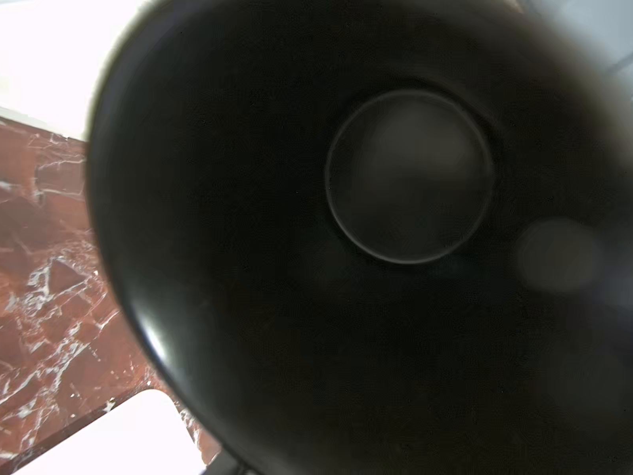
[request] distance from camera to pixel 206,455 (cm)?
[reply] 37.8 cm
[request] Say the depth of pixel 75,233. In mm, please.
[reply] 398 mm
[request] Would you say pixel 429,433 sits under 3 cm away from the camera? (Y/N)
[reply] N
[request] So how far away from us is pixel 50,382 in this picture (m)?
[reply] 0.290 m
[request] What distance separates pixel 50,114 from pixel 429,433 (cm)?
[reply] 66.6 cm
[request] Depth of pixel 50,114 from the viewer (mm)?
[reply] 477 mm
